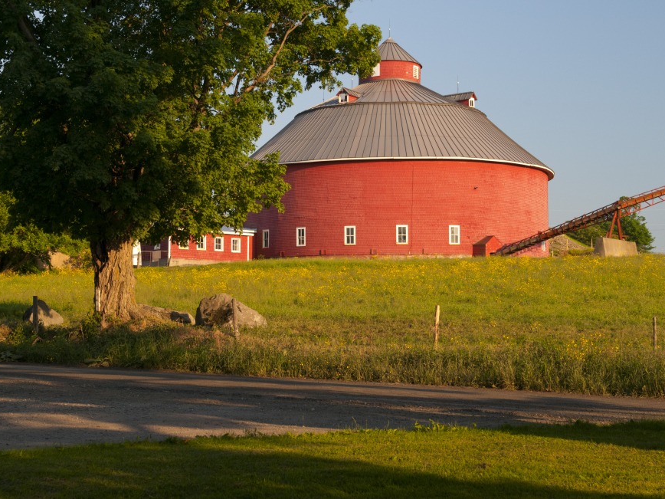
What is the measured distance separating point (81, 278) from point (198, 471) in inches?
1439

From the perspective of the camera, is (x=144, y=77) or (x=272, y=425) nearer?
(x=272, y=425)

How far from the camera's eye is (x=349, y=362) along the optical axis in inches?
642

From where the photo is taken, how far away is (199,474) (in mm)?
7318

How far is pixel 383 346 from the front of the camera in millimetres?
20131

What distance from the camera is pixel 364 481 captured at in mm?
7107

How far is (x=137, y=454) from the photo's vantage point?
26.8 feet

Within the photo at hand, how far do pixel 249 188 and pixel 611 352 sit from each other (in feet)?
34.7

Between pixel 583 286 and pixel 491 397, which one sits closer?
pixel 491 397

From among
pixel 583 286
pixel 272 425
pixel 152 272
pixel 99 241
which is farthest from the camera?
pixel 152 272

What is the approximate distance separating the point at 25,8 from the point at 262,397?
12407 millimetres

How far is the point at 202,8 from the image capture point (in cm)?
2009

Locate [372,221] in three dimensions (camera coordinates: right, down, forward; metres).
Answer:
(2.66, -1.87, 52.39)

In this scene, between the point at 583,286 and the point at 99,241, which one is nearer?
the point at 99,241

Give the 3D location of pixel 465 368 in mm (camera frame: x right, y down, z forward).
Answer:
(2592, 2316, 15466)

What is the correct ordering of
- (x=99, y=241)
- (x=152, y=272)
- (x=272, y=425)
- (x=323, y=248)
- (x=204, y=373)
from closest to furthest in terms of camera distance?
(x=272, y=425) → (x=204, y=373) → (x=99, y=241) → (x=152, y=272) → (x=323, y=248)

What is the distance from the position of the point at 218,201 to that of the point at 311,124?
37.8 meters

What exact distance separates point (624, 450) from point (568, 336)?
1465 cm

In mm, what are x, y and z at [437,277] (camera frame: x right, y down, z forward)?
(4926, 1290, 37087)

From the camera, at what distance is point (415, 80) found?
66.9 metres

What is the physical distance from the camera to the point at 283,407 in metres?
11.9

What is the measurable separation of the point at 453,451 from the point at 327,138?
48190 millimetres

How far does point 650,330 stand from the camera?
23.3 m
